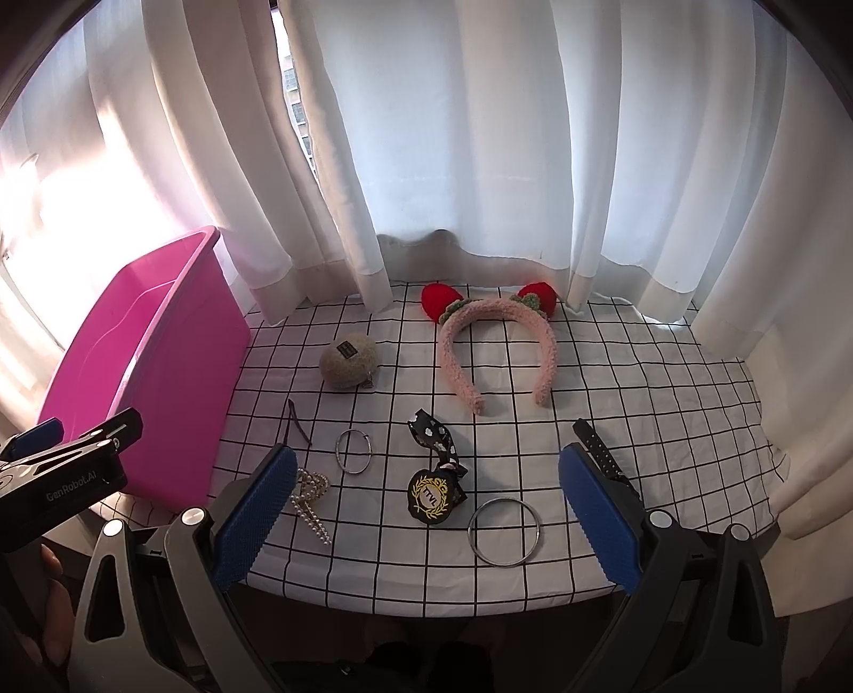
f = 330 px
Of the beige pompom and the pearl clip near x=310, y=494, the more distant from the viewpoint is the beige pompom.
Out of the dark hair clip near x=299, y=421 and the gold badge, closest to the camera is the gold badge.
